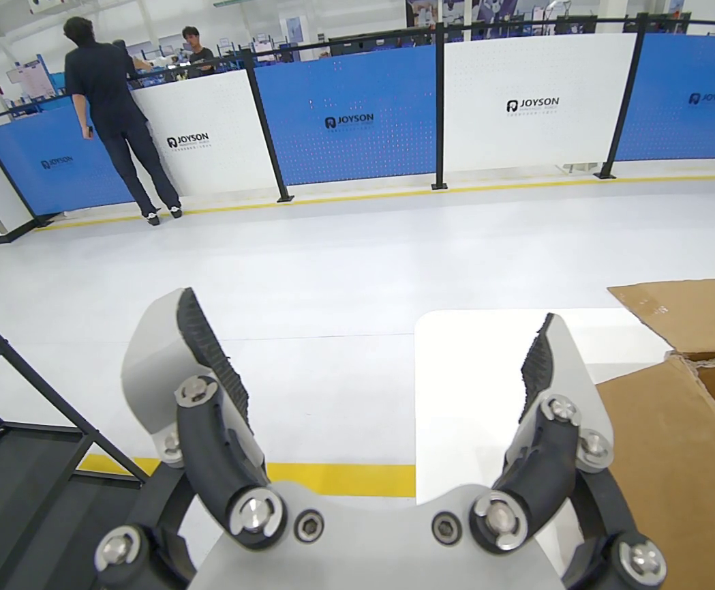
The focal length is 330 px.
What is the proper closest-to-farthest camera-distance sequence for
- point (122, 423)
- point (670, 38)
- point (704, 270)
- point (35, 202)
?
point (122, 423) → point (704, 270) → point (670, 38) → point (35, 202)

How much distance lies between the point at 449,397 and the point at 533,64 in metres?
2.754

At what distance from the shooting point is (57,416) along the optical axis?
133.4 cm

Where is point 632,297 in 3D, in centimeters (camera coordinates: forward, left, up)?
(32.1, -28.9, -0.3)

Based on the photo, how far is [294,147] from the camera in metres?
2.678

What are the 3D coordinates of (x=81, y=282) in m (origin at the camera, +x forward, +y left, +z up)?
(2.233, 1.883, 0.089)

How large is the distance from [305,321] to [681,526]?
1500mm

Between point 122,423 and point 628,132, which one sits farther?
point 628,132

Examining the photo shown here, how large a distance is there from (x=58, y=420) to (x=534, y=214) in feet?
9.233

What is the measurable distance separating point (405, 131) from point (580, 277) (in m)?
1.702

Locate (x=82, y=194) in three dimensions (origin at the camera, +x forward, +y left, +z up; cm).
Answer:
(311.7, 262.4, 96.3)

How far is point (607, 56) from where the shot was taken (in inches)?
83.29

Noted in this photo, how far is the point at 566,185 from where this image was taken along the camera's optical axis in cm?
252.4

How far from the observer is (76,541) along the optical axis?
0.925 meters

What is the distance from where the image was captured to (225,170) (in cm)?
282.5

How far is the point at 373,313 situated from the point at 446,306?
0.352 m

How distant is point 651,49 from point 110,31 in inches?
274.18

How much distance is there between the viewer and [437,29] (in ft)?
7.098

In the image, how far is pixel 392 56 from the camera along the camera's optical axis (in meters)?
2.251

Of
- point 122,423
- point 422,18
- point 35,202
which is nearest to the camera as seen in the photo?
point 122,423

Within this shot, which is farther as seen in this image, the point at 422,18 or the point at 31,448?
the point at 422,18

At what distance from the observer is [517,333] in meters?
0.498

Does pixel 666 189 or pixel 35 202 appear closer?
pixel 666 189
